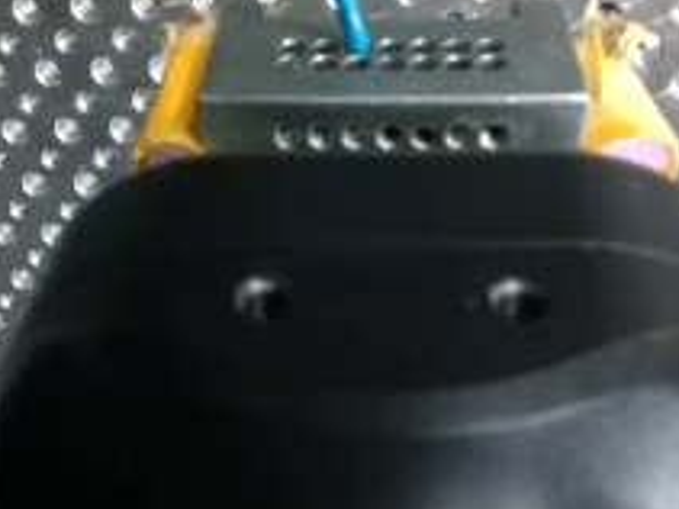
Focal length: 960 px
Give me the range from the camera to the spot at pixel (265,143). Give it in inches. No need to be exact. Leave out the unit.
4

From where the camera is, is the grey connector located at (384,95) the more distant one compared to the spot at pixel (11,194)?
no

Let me check the distance from the grey connector located at (384,95) to the spot at pixel (584,430). Give it in inches. No need to be exact. Leave out the unit.
2

How far does the camera sit from the spot at pixel (625,352)? Give it in inches. No need to be exact. Leave out the unit.
3

Estimate the distance between the camera and the spot at pixel (577,355). Give it in inches. No need to be exact. Leave out the unit.
3

